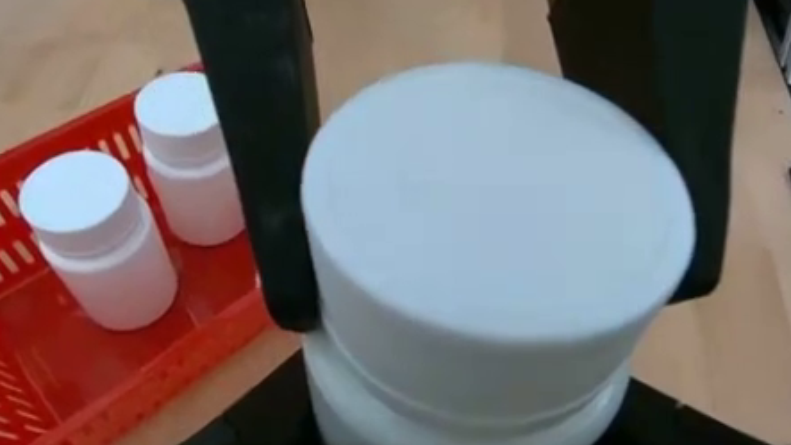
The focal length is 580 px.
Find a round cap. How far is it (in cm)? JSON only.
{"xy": [77, 195], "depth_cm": 19.3}
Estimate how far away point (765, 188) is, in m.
0.319
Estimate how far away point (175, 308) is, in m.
0.250
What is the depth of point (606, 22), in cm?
6.5
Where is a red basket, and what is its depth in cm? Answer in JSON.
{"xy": [47, 383], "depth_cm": 22.7}
